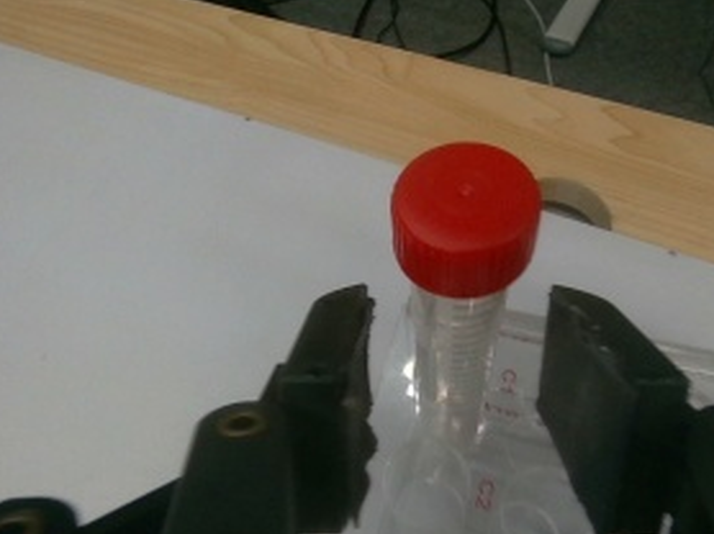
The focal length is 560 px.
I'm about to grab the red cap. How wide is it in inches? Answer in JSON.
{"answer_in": 0.8}
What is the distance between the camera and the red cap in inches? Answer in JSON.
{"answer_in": 3.0}
